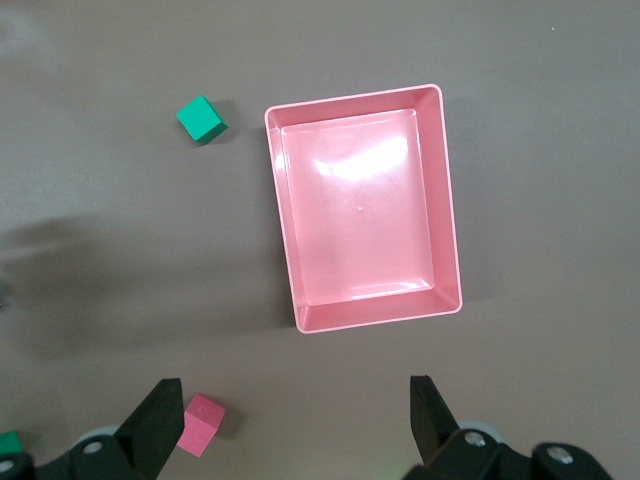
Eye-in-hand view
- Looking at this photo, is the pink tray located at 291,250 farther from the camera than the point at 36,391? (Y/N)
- N
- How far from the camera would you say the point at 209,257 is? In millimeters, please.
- 644 millimeters
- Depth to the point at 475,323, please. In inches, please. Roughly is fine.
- 26 inches
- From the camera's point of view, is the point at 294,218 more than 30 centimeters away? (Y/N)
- Y
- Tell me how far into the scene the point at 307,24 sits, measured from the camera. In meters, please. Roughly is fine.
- 0.59 meters
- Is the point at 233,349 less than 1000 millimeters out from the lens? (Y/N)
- Y
